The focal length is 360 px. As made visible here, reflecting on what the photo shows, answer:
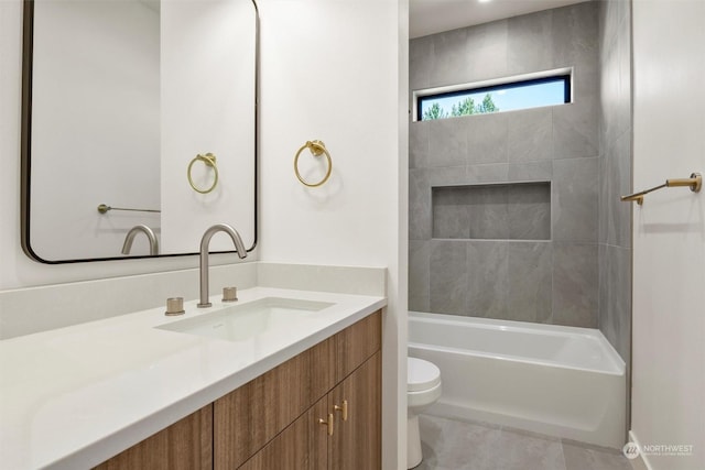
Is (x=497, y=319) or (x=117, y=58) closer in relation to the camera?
(x=117, y=58)

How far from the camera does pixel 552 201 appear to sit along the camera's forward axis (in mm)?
2746

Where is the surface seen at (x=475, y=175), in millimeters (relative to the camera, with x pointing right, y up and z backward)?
(1019, 493, -2988)

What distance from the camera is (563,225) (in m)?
2.73

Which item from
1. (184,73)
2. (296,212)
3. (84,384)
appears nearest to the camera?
(84,384)

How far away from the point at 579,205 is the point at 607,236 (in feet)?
1.21

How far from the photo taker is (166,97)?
3.98ft

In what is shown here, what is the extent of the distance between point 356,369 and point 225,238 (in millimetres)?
731

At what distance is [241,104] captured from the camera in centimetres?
151

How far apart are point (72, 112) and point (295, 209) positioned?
790 millimetres

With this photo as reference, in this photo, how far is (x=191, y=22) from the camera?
1.30 meters

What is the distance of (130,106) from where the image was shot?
43.3 inches

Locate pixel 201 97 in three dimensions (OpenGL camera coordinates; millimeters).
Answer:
(-567, 515, -1349)

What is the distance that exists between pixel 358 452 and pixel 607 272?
2.12 metres

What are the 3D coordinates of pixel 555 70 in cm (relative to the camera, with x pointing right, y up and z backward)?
(155, 125, -275)

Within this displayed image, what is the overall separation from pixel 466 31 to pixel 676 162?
7.32 ft

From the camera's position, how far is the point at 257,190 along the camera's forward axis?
1.58m

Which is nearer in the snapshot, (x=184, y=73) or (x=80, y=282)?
(x=80, y=282)

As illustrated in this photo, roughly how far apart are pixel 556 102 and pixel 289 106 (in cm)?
233

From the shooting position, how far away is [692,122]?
1191 millimetres

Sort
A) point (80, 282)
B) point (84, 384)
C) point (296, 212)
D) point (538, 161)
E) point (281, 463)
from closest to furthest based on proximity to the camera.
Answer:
point (84, 384), point (281, 463), point (80, 282), point (296, 212), point (538, 161)

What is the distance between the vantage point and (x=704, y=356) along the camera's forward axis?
1114 millimetres

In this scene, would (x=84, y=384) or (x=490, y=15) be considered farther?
(x=490, y=15)
